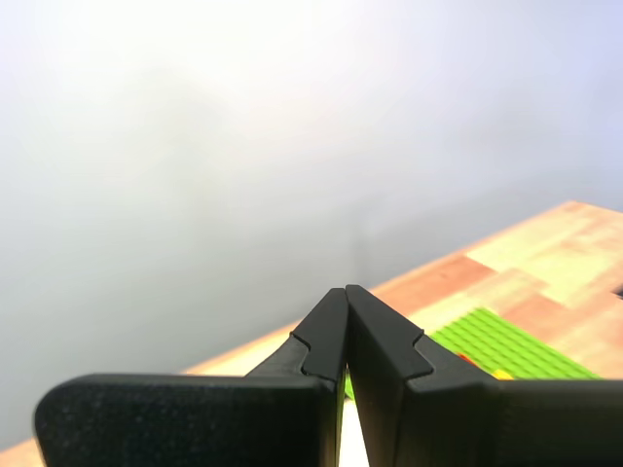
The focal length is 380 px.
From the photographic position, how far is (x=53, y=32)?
74.9 cm

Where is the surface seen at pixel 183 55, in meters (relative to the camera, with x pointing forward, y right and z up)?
(0.869, -0.286, 0.404)

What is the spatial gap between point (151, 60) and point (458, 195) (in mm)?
1102

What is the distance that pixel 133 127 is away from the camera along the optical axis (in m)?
0.870

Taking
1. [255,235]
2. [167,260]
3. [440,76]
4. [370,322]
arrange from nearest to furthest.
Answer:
[370,322] < [167,260] < [255,235] < [440,76]

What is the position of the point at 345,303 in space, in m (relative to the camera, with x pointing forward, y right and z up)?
(0.091, 0.009, -0.017)

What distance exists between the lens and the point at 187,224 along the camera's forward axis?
999 millimetres

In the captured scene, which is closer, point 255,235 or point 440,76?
point 255,235

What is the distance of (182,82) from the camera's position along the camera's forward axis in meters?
0.886

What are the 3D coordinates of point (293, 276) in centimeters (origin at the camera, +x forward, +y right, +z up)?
(121.2, -4.8, -14.0)

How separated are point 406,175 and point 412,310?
0.781m

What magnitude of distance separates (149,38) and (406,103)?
2.462 ft

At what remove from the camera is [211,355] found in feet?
3.797

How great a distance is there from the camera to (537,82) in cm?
141.1

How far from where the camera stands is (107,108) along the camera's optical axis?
0.834m

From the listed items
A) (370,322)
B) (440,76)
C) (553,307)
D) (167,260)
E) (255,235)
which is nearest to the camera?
(370,322)

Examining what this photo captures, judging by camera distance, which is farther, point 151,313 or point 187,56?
point 151,313

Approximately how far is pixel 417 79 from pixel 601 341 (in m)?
0.932

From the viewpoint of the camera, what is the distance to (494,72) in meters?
1.313

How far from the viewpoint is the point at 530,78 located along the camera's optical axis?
1389 millimetres

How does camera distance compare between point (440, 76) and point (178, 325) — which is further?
point (440, 76)

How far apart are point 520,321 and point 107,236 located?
87.8cm

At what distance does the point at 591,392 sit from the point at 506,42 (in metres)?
1.564
